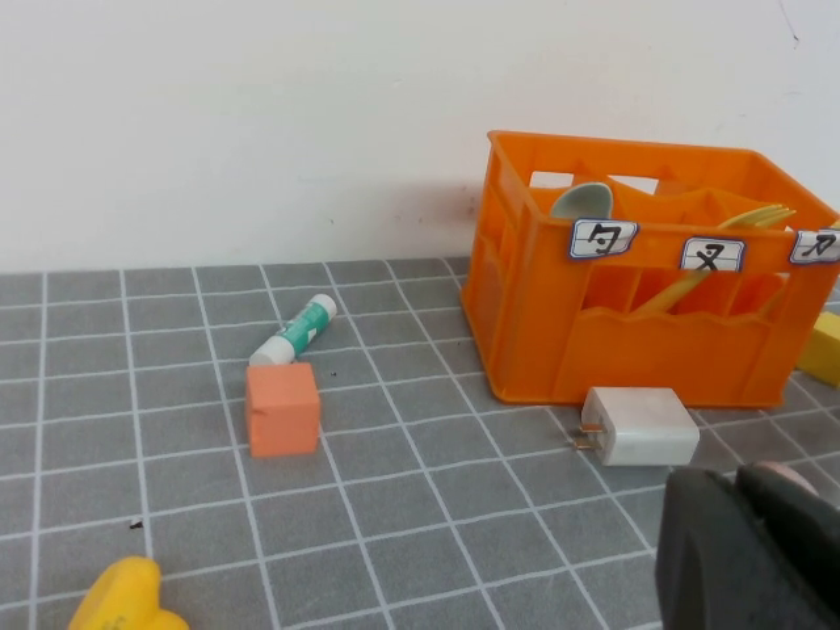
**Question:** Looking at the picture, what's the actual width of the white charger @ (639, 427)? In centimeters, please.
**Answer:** 6.7 cm.

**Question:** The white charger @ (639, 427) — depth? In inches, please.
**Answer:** 18.2 in.

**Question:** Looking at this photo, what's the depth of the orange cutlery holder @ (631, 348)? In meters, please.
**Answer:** 0.495 m.

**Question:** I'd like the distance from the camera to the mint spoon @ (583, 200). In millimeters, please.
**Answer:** 448 mm.

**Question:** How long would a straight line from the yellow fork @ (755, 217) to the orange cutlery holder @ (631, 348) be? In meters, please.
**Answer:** 0.104 m.

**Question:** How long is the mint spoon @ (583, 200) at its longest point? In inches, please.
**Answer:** 1.3 in.

